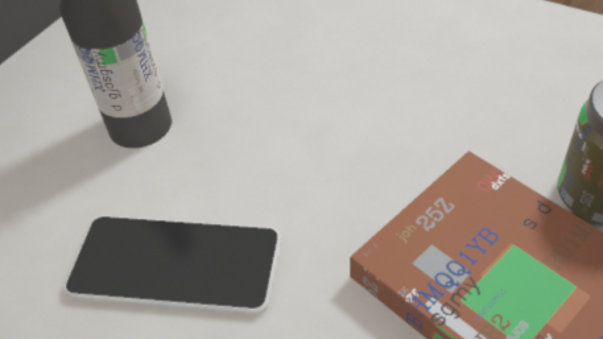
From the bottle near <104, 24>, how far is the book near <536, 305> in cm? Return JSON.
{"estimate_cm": 37.8}
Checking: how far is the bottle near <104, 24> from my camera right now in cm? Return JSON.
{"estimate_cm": 52.7}
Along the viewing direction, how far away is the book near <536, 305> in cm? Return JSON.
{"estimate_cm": 46.6}
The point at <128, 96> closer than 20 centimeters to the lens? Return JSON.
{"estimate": false}
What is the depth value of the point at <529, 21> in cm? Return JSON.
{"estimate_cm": 71.3}
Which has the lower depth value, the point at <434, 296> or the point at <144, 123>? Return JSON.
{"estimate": "point at <434, 296>"}
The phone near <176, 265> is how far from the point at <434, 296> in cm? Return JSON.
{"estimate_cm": 19.9}
